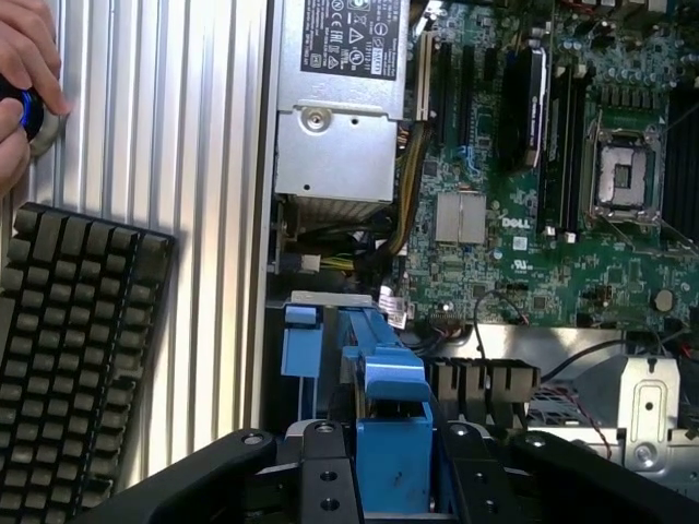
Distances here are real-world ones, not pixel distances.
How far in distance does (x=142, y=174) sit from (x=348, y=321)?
271 mm

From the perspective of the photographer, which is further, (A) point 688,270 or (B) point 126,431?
(A) point 688,270

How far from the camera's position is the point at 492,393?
1.029 ft

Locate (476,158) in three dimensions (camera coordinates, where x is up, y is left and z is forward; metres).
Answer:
(0.097, -0.115, 0.386)

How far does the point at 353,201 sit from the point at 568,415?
25.2 cm

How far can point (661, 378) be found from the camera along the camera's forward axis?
1.048 feet

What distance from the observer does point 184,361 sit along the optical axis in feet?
1.280

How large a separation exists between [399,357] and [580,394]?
302 millimetres

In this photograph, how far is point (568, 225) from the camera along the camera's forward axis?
0.383 metres

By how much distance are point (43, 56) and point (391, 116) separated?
0.307 meters

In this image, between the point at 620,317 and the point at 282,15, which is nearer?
the point at 282,15

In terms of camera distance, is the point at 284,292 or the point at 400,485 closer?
the point at 400,485

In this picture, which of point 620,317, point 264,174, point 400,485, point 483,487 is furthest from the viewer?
point 620,317

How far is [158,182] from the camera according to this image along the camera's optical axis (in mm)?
383

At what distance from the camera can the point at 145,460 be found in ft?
1.282

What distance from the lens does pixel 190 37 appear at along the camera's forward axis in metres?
0.382

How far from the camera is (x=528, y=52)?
0.323m

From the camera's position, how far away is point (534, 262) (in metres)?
0.393

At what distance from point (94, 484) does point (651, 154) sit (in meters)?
0.576

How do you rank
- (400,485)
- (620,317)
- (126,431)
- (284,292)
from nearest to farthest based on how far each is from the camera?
(400,485) < (284,292) < (126,431) < (620,317)

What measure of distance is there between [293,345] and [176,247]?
8.05 inches

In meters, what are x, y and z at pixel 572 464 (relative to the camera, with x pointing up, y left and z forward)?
(-0.043, -0.049, 0.093)

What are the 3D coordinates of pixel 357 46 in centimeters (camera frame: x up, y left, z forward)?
(11.6, -0.5, 22.5)
